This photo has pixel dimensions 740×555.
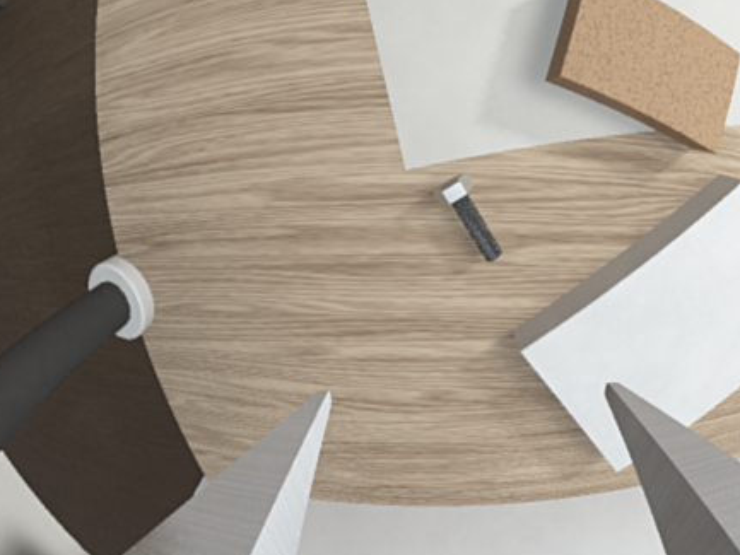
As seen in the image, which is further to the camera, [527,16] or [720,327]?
[720,327]

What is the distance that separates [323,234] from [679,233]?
0.293 metres

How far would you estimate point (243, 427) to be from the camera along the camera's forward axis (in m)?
0.428

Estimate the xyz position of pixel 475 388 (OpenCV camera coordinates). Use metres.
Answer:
(0.101, 0.109, 0.355)

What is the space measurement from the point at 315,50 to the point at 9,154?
1.831 metres

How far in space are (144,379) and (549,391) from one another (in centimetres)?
159.9

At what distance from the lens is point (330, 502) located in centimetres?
46.1

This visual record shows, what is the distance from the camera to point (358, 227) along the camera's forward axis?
31.1 centimetres

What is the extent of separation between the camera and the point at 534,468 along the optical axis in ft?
1.286

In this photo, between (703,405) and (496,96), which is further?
(703,405)

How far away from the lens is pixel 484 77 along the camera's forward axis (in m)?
0.250

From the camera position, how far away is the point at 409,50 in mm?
251

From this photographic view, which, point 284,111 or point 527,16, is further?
point 284,111

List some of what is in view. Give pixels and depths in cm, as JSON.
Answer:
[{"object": "box", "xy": [645, 60], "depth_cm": 18.9}, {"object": "bolt", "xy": [469, 214], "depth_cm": 27.4}]

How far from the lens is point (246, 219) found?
32.3 cm

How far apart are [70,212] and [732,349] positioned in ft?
5.895

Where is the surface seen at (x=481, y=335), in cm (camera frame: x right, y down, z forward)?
(9.8, 5.2, 33.2)

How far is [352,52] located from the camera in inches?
10.15
